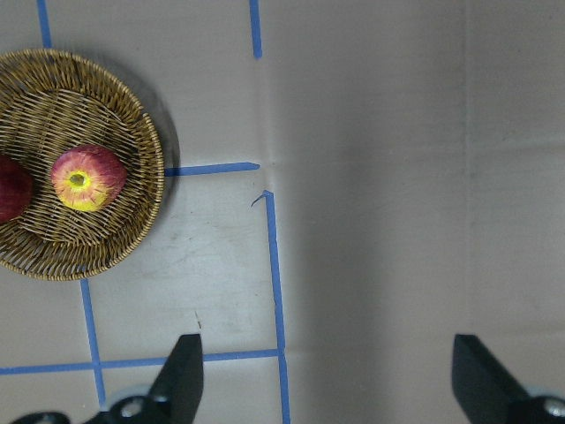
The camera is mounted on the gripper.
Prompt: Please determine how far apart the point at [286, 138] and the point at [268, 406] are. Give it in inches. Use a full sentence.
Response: The straight-line distance between the point at [286, 138] and the point at [268, 406] is 13.9 in.

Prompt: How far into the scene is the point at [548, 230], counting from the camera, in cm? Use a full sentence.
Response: The camera is separated from the point at [548, 230] by 51.0 cm.

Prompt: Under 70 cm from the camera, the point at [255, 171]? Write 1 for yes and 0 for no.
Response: 1

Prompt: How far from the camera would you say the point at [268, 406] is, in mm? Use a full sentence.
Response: The estimated depth of the point at [268, 406] from the camera is 550 mm.

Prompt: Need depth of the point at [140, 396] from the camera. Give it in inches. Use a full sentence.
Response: The distance between the lens and the point at [140, 396] is 4.2 in.

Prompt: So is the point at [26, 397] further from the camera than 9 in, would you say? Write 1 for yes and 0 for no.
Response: 1

